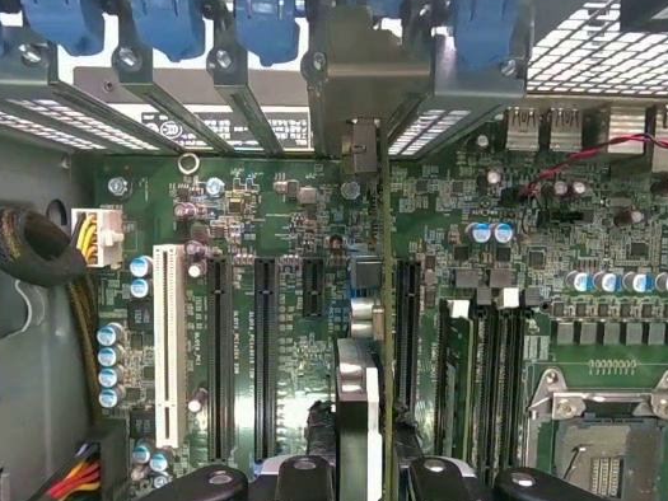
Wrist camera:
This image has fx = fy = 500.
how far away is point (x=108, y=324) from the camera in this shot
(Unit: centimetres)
Roughly 21.5 centimeters.
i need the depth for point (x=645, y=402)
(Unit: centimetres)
Roughly 22.3 centimeters.
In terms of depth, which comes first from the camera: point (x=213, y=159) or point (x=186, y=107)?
Point (x=186, y=107).
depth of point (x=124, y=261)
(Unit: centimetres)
Roughly 21.7 centimeters.
